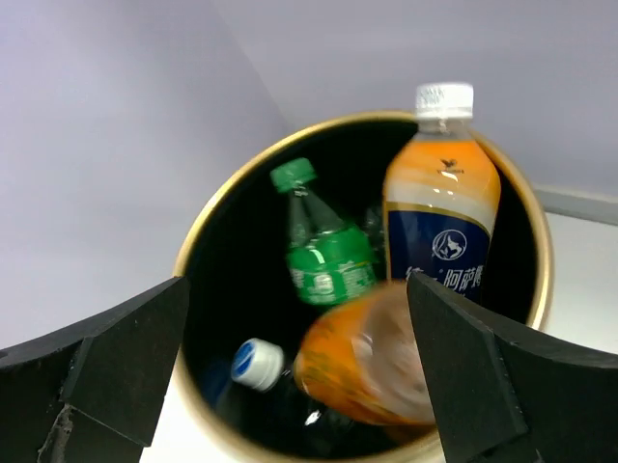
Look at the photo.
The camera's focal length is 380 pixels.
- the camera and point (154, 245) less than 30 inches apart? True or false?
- true
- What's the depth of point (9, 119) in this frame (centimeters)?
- It's about 37.0 centimeters away.
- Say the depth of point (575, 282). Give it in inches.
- Point (575, 282) sits about 15.7 inches away.
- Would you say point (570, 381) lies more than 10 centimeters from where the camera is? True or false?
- false
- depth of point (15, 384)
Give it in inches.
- Looks like 2.5 inches.
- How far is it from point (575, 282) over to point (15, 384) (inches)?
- That's roughly 18.6 inches.
